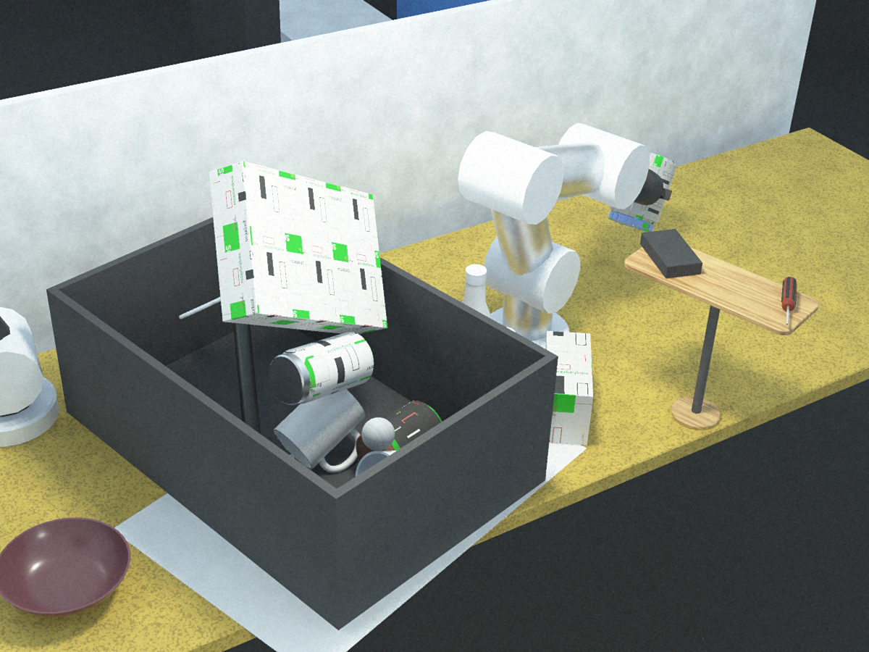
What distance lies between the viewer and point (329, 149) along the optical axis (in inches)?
89.02

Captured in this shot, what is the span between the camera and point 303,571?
5.358ft

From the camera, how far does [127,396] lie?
1791 mm

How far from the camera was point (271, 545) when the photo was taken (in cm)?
166.5

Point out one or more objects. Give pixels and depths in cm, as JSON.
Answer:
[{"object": "box", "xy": [571, 387], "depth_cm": 189.9}, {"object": "jar", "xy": [321, 368], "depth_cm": 174.6}]

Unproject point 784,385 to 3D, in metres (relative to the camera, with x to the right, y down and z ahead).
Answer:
(0.554, 0.093, 2.073)

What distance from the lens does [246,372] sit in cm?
188.2

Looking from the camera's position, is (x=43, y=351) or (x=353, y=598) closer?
(x=353, y=598)

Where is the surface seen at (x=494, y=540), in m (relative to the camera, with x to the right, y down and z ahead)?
(0.131, 0.463, 2.834)

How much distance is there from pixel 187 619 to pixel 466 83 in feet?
3.708

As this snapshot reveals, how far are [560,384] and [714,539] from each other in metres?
1.111

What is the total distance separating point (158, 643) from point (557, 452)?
25.18 inches

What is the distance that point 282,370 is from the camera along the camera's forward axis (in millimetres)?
1748

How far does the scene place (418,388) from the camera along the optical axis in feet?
6.490

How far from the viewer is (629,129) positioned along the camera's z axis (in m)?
2.630

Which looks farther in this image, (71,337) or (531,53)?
(531,53)

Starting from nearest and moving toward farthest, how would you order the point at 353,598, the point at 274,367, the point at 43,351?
the point at 353,598
the point at 274,367
the point at 43,351

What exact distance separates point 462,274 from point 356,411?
21.00 inches
